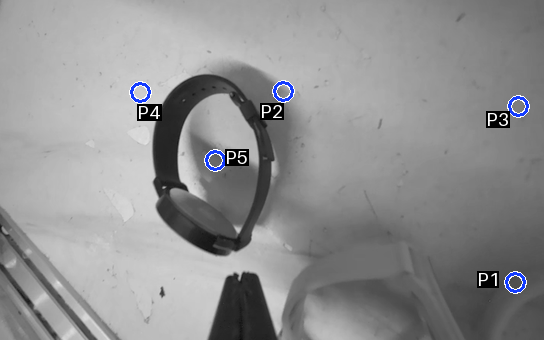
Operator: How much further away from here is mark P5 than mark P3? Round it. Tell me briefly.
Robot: by 4 cm
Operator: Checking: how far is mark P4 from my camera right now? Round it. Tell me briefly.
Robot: Roughly 15 cm.
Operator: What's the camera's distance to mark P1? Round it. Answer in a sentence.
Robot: Mark P1 sits about 11 cm away.
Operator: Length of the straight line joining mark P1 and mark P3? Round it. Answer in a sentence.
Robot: My estimate is 6 cm.
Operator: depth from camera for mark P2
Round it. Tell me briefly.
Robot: Close to 12 cm.
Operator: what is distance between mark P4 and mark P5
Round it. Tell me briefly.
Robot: Estimated: 6 cm.
